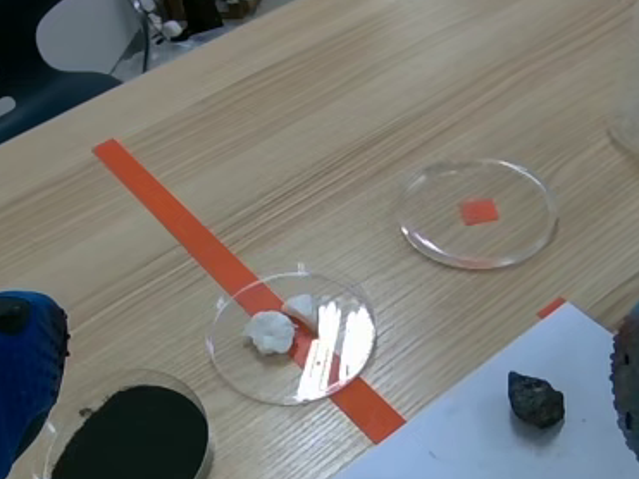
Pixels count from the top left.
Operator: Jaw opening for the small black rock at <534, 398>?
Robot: Approx. 0.9 inches.
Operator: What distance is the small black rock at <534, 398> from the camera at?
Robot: Approx. 11.7 inches.
